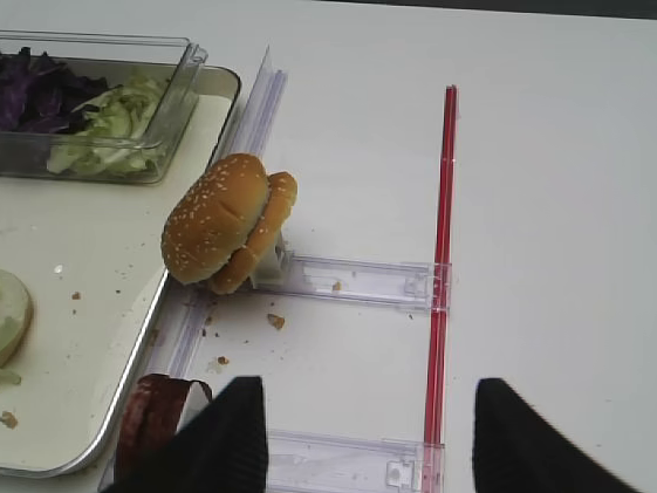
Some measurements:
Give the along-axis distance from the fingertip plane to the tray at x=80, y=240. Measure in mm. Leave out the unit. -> 307
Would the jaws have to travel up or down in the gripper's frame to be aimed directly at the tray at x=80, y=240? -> down
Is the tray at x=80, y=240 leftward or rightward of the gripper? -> left
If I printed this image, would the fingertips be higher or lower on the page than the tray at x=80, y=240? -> lower
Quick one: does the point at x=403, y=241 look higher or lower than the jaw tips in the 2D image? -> higher
